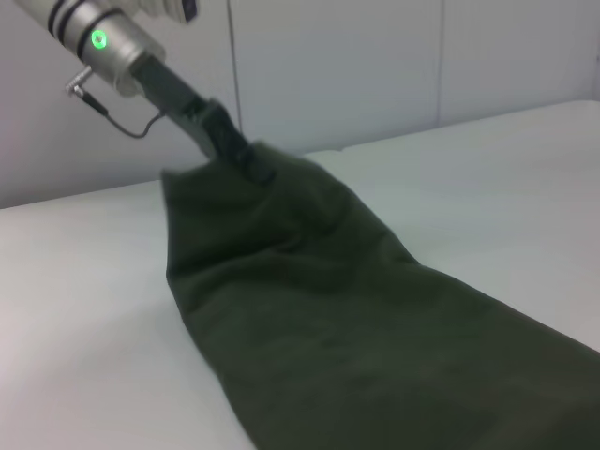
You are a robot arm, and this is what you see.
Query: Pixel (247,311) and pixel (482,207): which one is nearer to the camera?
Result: Pixel (247,311) is nearer.
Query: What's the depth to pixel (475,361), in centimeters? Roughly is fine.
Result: Approximately 40 cm.
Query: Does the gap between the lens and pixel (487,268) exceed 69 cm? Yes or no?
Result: No.
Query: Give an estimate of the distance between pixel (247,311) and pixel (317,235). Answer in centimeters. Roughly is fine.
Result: Roughly 12 cm in a straight line.
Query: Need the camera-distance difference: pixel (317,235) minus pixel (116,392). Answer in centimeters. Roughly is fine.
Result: Close to 16 cm.
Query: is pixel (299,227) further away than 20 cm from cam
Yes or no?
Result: Yes.
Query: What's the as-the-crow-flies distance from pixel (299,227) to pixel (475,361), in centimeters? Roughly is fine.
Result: Roughly 22 cm.
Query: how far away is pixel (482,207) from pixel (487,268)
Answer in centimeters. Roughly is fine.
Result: The distance is about 16 cm.
